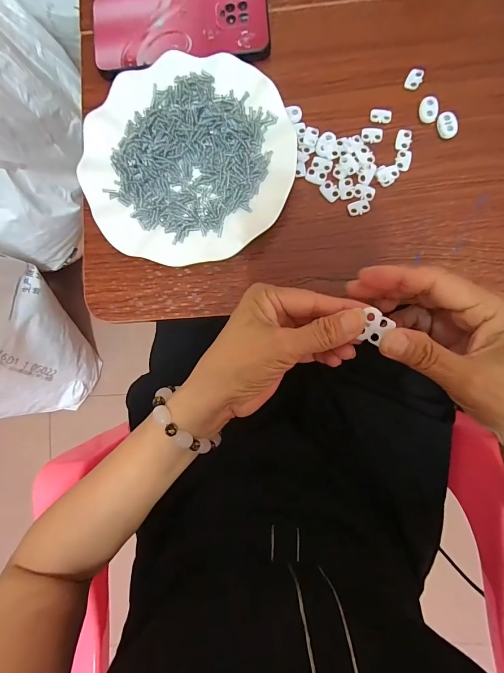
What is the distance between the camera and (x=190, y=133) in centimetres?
29.8

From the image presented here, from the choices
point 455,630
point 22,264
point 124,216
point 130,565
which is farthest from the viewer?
point 22,264

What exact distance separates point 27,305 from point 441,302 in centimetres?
70.3

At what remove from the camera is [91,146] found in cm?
29.5

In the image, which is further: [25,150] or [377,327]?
[25,150]

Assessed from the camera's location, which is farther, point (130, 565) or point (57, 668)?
point (130, 565)

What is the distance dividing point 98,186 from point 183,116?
0.10 meters

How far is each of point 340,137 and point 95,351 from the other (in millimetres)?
732

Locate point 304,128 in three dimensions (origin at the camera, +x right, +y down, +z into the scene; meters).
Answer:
(0.048, -0.190, 0.303)

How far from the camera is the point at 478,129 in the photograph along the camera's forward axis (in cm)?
29.2

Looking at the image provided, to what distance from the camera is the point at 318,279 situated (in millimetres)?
292

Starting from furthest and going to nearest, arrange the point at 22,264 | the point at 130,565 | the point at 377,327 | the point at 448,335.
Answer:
the point at 22,264
the point at 130,565
the point at 448,335
the point at 377,327

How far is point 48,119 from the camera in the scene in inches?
20.70

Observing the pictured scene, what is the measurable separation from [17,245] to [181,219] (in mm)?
514

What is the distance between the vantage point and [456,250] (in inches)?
11.40

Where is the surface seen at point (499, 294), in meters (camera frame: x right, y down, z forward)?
(0.147, -0.025, 0.196)

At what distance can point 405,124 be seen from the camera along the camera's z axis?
0.30 metres

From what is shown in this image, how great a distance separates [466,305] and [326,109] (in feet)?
0.73

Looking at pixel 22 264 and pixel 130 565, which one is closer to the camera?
pixel 130 565

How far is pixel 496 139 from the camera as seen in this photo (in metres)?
0.29

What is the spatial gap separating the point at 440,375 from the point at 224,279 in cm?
19.0

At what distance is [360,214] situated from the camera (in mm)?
294

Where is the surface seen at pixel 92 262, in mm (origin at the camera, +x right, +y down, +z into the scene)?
(-150, -69, 310)
